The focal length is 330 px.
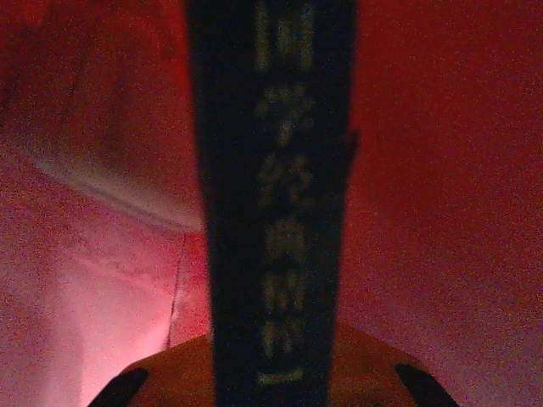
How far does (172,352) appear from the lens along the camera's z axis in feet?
0.23

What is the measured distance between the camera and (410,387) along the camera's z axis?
56 millimetres

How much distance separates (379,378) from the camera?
0.197 ft

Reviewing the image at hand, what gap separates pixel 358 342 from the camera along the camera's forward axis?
7.4 centimetres

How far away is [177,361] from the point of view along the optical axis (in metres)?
0.07

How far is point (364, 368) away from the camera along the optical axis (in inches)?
2.61

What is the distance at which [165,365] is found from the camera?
6.6cm
